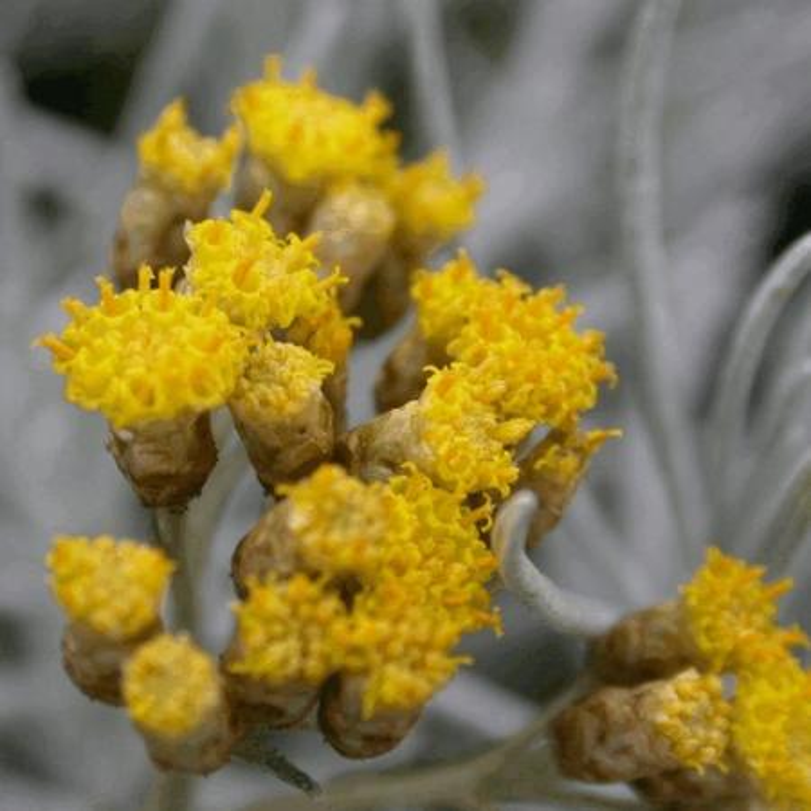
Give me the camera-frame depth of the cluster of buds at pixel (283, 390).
66 mm or so.

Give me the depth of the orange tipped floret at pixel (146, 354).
66 mm or so.

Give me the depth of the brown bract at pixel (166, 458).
66 mm or so.

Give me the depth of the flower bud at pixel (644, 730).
68 mm or so.

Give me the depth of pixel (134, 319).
66 mm or so.

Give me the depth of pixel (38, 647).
86 mm or so.

